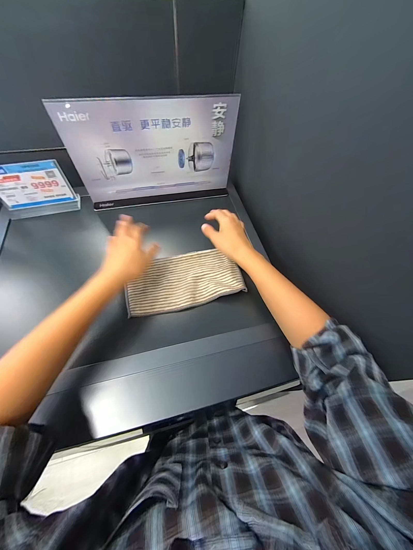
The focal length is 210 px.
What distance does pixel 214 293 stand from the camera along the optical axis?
40.4 cm

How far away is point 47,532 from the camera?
0.17m

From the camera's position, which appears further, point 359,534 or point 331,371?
point 331,371

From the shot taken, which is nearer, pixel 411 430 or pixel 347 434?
pixel 411 430

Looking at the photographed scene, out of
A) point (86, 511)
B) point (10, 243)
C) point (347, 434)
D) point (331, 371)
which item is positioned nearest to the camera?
point (86, 511)

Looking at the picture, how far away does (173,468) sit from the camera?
269 millimetres

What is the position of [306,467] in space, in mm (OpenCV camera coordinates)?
(111, 214, 231)

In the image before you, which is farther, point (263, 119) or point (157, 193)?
point (157, 193)

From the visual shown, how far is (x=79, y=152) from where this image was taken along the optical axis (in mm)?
428

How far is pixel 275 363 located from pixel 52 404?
368 millimetres

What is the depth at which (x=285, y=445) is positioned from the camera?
0.864ft

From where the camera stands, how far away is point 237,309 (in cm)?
43.1

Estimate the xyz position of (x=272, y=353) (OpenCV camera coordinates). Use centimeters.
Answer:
(12.9, 15.5, 40.9)

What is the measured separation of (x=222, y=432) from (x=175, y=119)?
1.931ft

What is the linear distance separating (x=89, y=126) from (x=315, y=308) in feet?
1.70

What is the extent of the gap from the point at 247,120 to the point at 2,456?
2.324 ft

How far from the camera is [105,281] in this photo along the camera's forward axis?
30.9cm

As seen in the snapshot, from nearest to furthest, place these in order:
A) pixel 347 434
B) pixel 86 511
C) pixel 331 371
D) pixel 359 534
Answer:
pixel 359 534
pixel 86 511
pixel 347 434
pixel 331 371

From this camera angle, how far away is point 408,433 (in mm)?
196

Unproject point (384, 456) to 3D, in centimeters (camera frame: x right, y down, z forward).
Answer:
(16.5, 16.8, 19.2)

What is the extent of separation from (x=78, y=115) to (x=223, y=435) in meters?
0.61

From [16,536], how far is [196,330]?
1.016 feet

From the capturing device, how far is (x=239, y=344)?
0.43m
